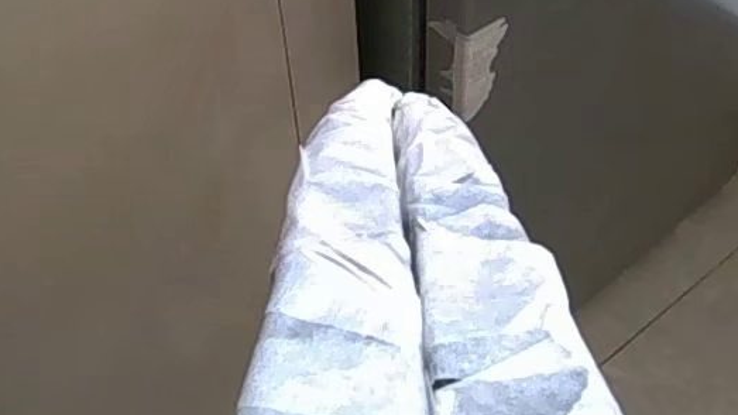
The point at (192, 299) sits eighty-two centimetres from the camera.
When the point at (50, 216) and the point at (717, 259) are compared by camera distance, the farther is the point at (717, 259).
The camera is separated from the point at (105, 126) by sixty-two centimetres.
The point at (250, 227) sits eighty-one centimetres from the camera.
